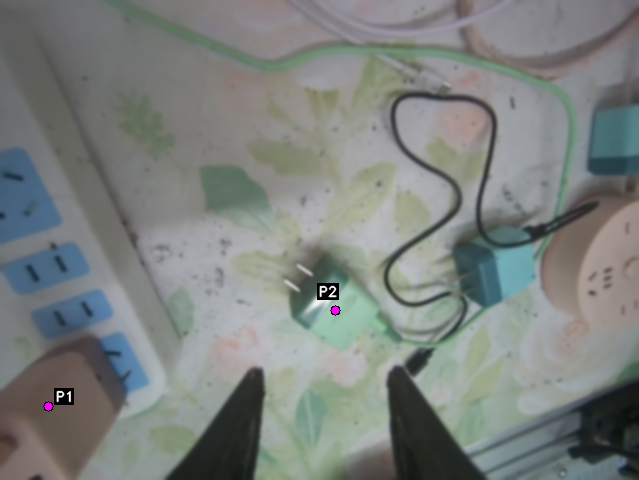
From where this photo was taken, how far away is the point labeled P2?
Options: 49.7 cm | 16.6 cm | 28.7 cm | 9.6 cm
16.6 cm
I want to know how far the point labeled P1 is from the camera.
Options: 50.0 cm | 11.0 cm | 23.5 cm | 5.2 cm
11.0 cm
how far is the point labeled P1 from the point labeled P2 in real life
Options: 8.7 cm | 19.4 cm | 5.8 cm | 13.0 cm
13.0 cm
